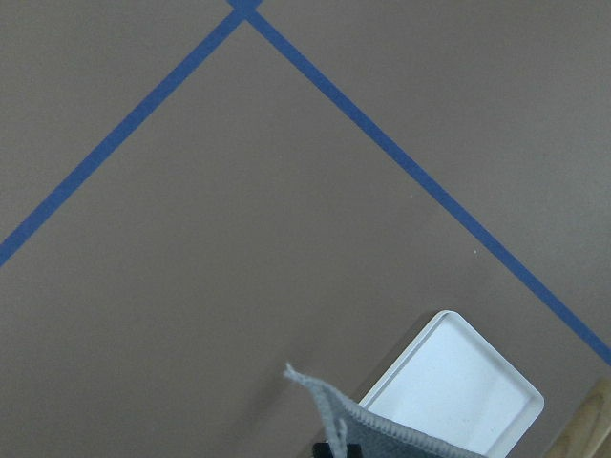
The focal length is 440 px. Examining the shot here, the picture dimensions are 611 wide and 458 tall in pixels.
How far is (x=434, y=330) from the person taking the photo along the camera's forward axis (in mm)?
317

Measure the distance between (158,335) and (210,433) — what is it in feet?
0.245

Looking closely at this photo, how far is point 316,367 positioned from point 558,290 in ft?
0.632

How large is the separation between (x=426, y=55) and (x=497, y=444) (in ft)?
0.951

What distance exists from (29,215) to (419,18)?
30.4 centimetres

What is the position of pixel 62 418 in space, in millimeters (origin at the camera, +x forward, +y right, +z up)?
(285, -157, -121)

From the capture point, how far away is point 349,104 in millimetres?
319

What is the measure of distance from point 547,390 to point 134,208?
0.327 metres

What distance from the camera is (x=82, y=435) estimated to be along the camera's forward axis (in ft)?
0.940

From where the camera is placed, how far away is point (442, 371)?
31.9 centimetres

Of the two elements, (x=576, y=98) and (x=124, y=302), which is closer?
(x=124, y=302)

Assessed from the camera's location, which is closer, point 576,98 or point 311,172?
point 311,172

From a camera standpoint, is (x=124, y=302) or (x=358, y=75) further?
(x=358, y=75)

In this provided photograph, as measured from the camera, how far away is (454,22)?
33.2 centimetres

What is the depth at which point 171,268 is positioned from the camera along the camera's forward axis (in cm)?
29.8

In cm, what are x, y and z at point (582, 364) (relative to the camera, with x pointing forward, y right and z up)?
(33.7, 21.1, -10.1)

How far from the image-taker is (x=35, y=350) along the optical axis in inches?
11.19

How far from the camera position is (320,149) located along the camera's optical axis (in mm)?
315

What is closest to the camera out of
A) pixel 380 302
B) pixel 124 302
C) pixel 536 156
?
pixel 124 302

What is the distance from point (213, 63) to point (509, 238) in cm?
24.9

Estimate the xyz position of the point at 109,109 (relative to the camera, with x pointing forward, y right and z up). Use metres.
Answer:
(0.295, -0.131, 0.082)

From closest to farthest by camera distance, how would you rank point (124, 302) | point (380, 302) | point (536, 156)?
point (124, 302), point (380, 302), point (536, 156)

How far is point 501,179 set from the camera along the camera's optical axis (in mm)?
333
